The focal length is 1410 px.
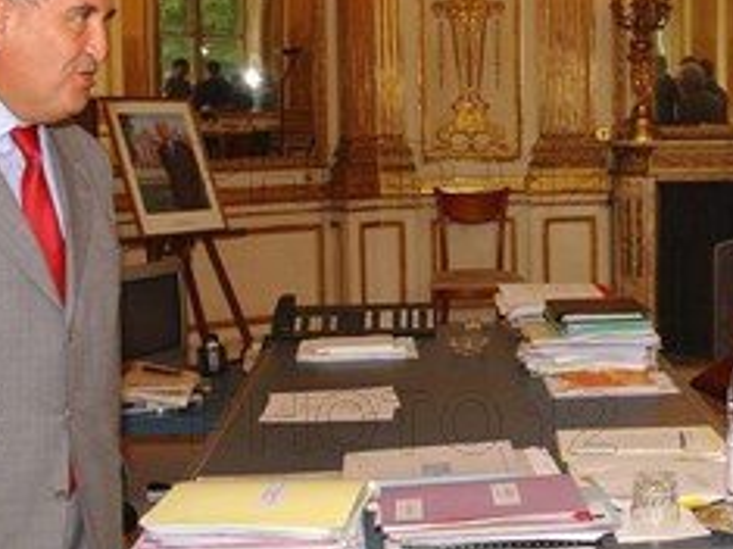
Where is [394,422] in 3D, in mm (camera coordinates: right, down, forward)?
(59, 297, 2850)

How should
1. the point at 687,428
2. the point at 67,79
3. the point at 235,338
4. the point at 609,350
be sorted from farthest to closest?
the point at 235,338
the point at 609,350
the point at 687,428
the point at 67,79

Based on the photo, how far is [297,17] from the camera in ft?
26.2

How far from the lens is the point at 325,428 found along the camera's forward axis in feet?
9.28

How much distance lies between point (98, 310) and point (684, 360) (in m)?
6.04

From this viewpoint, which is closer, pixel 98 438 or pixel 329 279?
pixel 98 438

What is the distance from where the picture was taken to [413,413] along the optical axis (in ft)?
9.62

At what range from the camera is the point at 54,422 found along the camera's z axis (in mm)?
2024

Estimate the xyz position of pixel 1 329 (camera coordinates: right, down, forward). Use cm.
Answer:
(-49, 7, 197)

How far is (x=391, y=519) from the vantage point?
205 cm

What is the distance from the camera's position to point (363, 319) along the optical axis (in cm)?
419

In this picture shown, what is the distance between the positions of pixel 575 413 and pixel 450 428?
0.27m

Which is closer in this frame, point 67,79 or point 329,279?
point 67,79

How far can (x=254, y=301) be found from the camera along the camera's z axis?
25.2 feet

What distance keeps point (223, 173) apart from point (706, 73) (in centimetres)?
276

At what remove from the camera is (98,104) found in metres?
6.49

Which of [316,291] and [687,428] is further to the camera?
[316,291]

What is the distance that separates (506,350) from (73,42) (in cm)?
189

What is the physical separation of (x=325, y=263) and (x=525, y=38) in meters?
1.67

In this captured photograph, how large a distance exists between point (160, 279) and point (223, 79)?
11.0ft

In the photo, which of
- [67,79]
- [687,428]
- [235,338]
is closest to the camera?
[67,79]

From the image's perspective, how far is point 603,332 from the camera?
3366 mm

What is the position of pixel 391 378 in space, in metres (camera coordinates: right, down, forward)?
(0.06, 0.24, 3.33)
